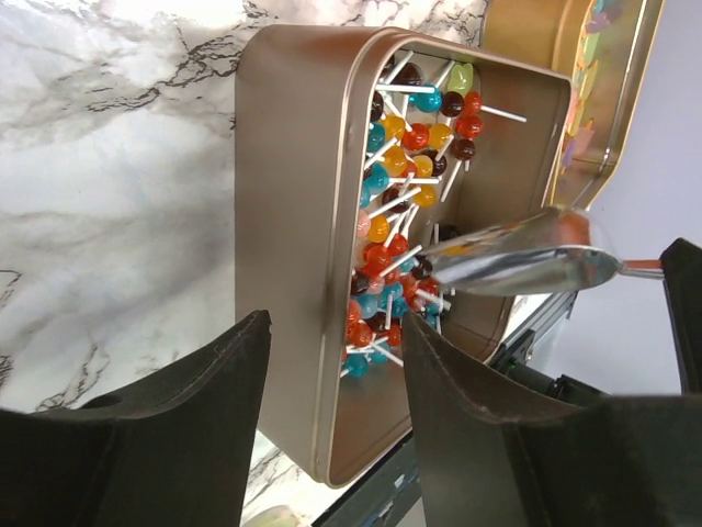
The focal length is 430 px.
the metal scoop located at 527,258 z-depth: 20.4 cm
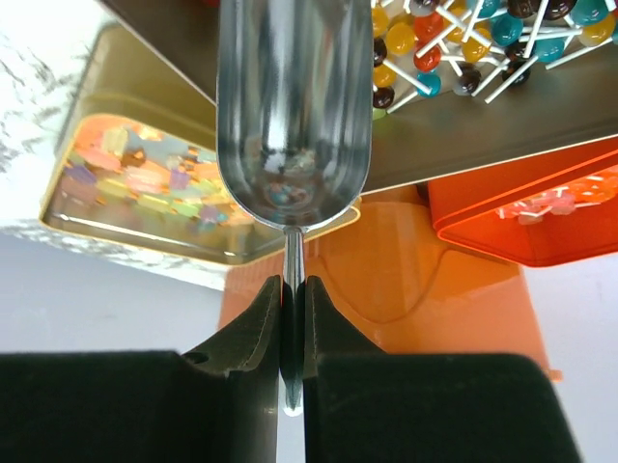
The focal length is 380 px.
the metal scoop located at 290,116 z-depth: 12.7 cm
